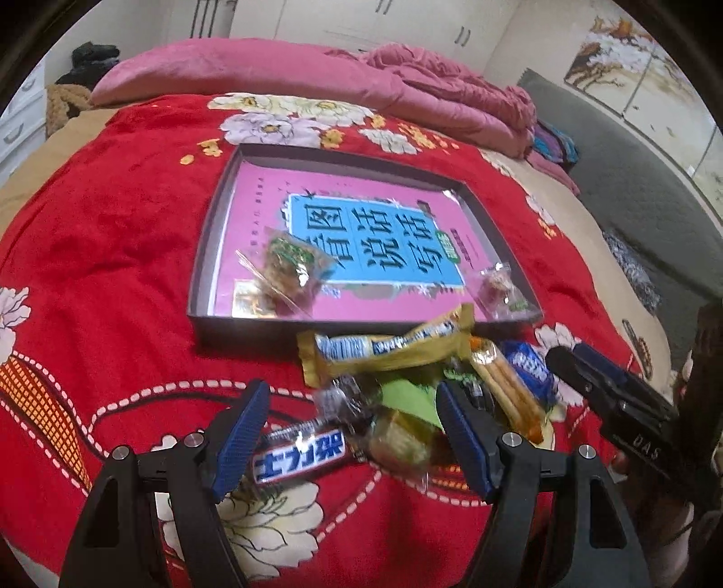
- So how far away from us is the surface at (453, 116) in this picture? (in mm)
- In this image, the depth of the surface at (453, 116) is roughly 593 mm.
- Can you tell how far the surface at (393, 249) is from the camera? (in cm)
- In this image, the depth of the surface at (393, 249) is roughly 25.8 cm.
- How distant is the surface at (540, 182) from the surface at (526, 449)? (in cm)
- The estimated distance from the surface at (540, 182) to the surface at (526, 449) is 108.4 cm.
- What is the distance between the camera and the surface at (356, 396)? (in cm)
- The depth of the surface at (356, 396) is 14.0 cm.
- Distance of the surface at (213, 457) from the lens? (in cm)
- In this image, the depth of the surface at (213, 457) is roughly 6.6 cm.
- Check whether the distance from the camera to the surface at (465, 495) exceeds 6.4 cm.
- yes
